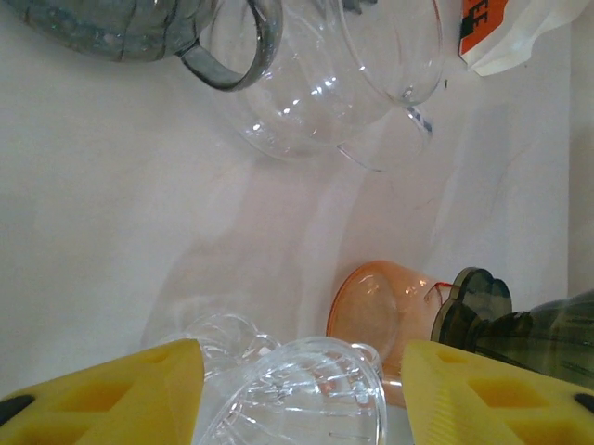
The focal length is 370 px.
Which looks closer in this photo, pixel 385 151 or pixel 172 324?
pixel 172 324

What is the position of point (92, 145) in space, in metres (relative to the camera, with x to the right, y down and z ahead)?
(-0.095, -0.036, 0.168)

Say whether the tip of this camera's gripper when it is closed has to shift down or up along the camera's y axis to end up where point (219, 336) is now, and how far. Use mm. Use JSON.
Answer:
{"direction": "down", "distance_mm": 30}

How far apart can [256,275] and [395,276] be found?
0.136 metres

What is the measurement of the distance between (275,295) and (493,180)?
1.117ft

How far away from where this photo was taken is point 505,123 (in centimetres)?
46.5

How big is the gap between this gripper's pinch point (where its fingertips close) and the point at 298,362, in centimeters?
11.1

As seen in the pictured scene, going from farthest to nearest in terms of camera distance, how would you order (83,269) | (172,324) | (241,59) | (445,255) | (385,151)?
(445,255)
(385,151)
(241,59)
(172,324)
(83,269)

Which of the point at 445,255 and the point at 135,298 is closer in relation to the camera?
the point at 135,298

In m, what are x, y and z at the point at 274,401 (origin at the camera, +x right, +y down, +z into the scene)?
(-0.013, 0.098, 0.198)

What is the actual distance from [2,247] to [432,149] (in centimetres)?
33.4

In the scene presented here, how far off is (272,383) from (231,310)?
47 mm

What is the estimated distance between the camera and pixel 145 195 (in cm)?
18.3

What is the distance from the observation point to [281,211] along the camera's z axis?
238 mm

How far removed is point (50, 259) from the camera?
0.517 ft

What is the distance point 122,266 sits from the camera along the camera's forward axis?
176mm

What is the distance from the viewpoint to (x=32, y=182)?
0.153 m

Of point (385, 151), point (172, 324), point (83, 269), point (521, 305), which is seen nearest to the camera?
point (83, 269)

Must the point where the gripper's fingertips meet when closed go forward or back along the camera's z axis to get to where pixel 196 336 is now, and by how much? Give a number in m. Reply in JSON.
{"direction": "forward", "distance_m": 0.104}

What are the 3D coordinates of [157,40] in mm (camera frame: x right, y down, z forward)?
(-61, -80, 158)

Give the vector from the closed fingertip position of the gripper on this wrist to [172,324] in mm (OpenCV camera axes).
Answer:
(-68, 19, 98)

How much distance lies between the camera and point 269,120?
0.219 metres

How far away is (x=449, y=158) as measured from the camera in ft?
1.230

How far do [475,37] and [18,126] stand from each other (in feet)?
1.317

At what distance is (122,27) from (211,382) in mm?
171

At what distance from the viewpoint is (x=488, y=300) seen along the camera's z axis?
0.725 feet

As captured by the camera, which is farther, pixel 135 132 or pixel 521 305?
pixel 521 305
